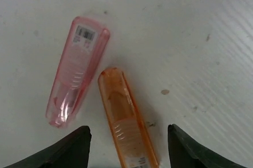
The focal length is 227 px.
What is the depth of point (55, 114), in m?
0.17
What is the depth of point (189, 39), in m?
0.15
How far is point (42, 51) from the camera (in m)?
0.17
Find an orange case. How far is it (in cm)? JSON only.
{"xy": [125, 123], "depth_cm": 15.7}
